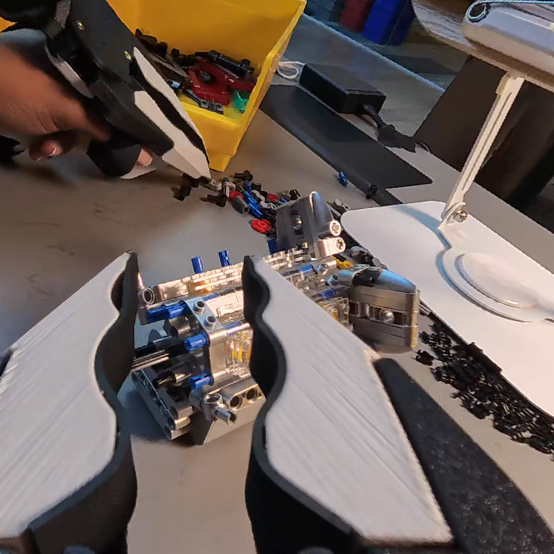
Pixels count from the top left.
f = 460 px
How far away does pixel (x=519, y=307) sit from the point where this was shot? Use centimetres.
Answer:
38.1 cm from the camera.
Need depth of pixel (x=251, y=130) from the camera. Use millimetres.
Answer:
Roughly 510 mm.
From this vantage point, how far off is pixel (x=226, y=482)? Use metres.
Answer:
I'd estimate 0.197 m.
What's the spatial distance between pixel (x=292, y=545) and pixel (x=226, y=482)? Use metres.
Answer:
About 0.139 m apart.
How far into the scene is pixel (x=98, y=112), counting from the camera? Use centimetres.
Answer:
28.3 cm from the camera.
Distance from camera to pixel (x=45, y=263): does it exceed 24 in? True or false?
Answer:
False.
